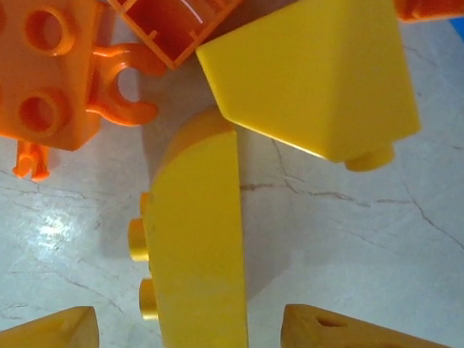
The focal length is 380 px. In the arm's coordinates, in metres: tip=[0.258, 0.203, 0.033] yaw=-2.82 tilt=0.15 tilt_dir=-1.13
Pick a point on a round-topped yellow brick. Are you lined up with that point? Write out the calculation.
Round-topped yellow brick: pixel (197, 270)
Going straight down, the gripper lands at: (189, 326)
Offset right in the image ≈ 0.003 m
Offset up in the image ≈ 0.021 m
Image right, in the arm's axes = (cos(yaw), sin(yaw)) = (cos(-2.82), sin(-2.82)) = (-0.949, -0.316)
Image up, in the arm's axes = (-sin(yaw), cos(yaw)) = (0.316, -0.949)
Move = offset right × image right + offset up × image up = 0.003 × (-0.949, -0.316) + 0.021 × (0.316, -0.949) = (0.004, -0.021) m
Goal = tip + move = (0.258, 0.203) + (0.004, -0.021) = (0.262, 0.182) m
Distance to move = √(0.004² + (-0.021)²) = 0.021 m
Lined up (within 0.02 m)? 0.021 ≥ 0.02, so no
